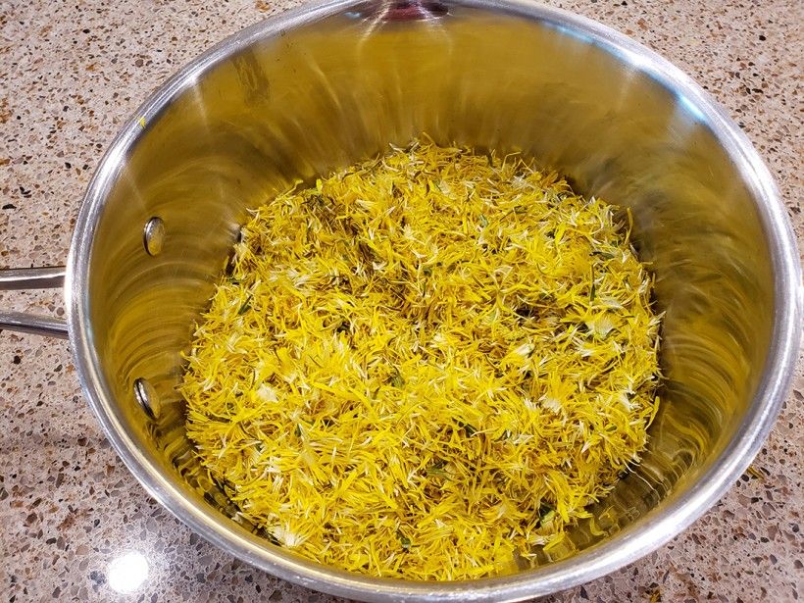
[INFO] camera range to the pile of dandelion petals: 13.1 in
[INFO] the spot at pixel 38,372 depth value: 13.8 in
[INFO] the spot at pixel 151,219/the spot at pixel 43,226 farther from lens: The spot at pixel 43,226
[INFO] est. distance the pile of dandelion petals seen at 425,364 to the spot at pixel 151,219: 4.5 in
[INFO] the spot at pixel 493,105 z-depth: 14.7 in
